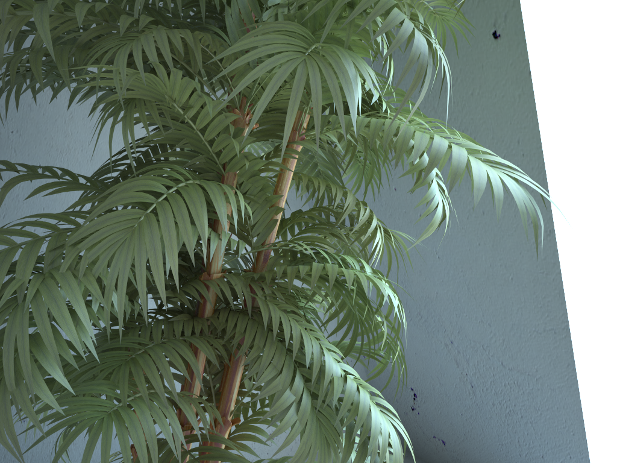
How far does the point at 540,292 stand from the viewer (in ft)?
5.40

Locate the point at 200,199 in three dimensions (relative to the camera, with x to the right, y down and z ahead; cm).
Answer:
(-14, -4, 68)

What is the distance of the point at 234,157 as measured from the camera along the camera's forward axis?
2.69 ft

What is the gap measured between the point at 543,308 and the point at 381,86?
3.17ft

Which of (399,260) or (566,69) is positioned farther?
(399,260)

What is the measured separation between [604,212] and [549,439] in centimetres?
86

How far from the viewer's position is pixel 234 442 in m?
0.95

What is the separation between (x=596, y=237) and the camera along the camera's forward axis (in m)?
1.67

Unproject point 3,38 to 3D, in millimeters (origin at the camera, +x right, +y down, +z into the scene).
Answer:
(-357, -225, 626)

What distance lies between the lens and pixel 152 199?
2.12 ft

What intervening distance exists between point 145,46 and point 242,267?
66 cm

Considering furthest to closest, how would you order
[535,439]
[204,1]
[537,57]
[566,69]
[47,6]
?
[535,439], [566,69], [537,57], [204,1], [47,6]

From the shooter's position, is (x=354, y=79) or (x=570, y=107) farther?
(x=570, y=107)

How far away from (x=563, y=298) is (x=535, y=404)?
20.7 inches

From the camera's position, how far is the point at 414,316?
219cm

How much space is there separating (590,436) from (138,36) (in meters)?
1.89

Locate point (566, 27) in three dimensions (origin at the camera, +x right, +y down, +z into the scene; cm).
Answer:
(68, -54, 142)

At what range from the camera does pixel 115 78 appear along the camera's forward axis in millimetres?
606

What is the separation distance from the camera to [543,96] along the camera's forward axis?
1.39 metres

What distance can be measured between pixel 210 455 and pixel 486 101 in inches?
45.4

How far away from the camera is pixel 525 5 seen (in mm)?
1287

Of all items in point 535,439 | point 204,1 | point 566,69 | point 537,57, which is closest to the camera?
point 204,1
